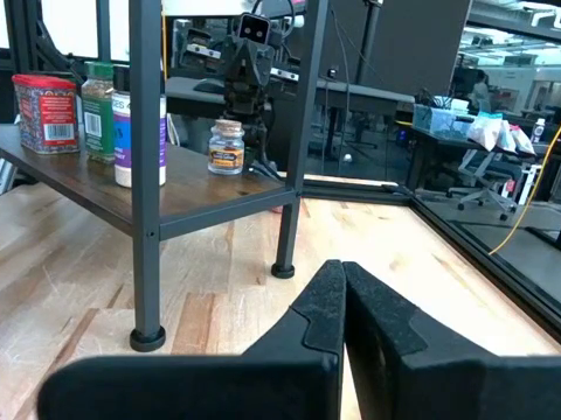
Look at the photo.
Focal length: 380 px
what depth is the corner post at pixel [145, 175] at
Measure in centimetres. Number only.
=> 29.4
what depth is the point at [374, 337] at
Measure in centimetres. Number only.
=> 7.0
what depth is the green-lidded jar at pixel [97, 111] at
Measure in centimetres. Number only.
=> 43.4
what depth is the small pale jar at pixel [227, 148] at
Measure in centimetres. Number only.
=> 45.9
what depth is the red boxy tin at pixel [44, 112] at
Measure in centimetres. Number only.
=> 45.3
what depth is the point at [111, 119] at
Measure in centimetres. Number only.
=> 43.6
